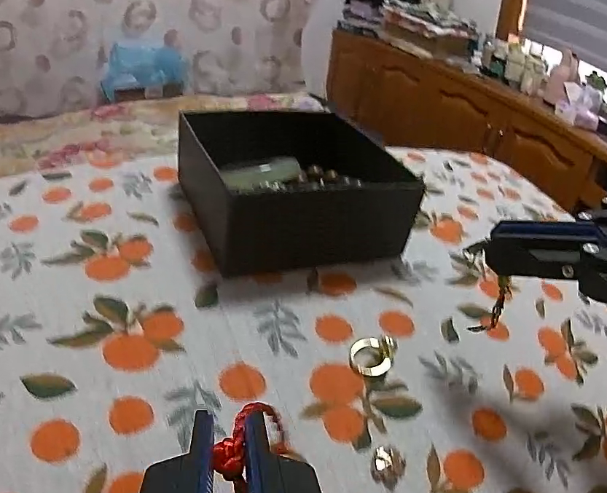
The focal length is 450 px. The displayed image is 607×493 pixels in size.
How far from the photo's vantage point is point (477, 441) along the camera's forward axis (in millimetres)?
191

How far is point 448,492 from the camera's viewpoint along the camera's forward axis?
6.55 inches

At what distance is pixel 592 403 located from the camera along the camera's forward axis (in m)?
0.227

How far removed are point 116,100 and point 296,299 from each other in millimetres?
1810

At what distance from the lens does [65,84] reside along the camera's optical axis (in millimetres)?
1757

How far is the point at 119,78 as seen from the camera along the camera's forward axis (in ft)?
5.929

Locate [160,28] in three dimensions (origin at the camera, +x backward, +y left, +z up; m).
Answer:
(-1.848, 0.615, 1.044)

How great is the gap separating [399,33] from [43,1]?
1556 millimetres

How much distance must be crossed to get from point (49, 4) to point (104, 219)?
1.883 m

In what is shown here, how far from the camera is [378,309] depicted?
25.6 cm

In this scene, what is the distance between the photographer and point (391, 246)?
11.47 inches

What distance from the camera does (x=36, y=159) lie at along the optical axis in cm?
99.2

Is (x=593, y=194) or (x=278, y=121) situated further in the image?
(x=593, y=194)

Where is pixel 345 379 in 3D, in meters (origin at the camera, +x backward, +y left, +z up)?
(-0.209, -0.021, -0.063)

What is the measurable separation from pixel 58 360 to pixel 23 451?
0.051 m

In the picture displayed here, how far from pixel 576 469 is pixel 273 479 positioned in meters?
0.197

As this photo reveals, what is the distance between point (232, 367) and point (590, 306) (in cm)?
29.5

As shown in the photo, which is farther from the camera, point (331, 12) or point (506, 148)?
point (331, 12)

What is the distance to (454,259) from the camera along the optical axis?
0.318 m

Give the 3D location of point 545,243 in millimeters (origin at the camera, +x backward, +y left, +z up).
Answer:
(-172, -104, 5)

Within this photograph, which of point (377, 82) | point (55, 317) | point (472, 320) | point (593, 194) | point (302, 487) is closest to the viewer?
point (302, 487)

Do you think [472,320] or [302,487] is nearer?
[302,487]

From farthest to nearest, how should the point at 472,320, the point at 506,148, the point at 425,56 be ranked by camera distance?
1. the point at 425,56
2. the point at 506,148
3. the point at 472,320
